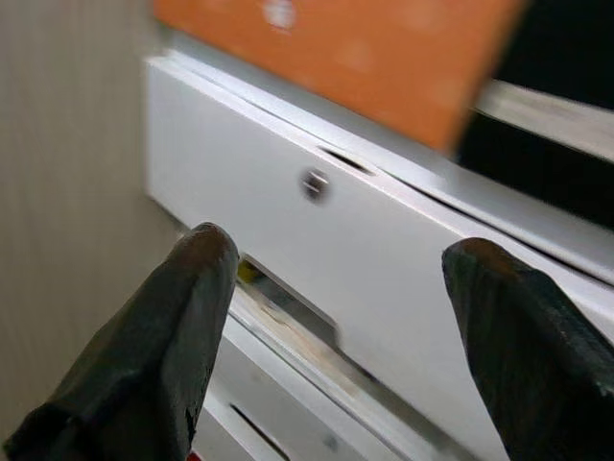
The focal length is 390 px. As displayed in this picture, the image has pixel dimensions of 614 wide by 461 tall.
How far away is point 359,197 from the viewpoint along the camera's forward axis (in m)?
0.244

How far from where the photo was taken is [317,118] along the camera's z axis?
25.9cm

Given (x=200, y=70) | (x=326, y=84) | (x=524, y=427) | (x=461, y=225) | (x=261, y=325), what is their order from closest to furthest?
(x=524, y=427)
(x=461, y=225)
(x=326, y=84)
(x=200, y=70)
(x=261, y=325)

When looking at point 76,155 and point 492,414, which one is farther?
point 76,155

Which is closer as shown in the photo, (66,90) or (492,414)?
(492,414)

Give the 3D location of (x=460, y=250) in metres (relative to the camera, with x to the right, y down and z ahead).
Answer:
(0.036, 0.006, 0.092)

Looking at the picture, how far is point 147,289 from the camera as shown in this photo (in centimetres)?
6.8

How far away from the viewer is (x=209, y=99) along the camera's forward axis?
0.978 feet

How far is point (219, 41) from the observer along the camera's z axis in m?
0.294

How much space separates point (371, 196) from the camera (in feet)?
0.778

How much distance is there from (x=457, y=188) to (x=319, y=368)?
22.5 cm

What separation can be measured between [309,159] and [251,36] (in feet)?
0.326

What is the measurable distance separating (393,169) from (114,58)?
239 millimetres

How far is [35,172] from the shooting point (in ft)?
1.015

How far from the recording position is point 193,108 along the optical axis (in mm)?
315

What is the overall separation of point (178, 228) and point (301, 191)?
0.242 m

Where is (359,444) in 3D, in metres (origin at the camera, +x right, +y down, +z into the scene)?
(0.046, 0.194, 0.349)

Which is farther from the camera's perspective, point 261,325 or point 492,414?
point 261,325

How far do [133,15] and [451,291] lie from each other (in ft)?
1.053

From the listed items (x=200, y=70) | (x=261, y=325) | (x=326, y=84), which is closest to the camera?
(x=326, y=84)

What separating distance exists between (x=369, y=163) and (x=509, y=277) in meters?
0.175

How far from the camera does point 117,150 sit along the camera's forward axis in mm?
352

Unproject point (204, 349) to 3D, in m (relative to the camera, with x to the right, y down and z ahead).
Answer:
(-0.020, 0.024, 0.077)
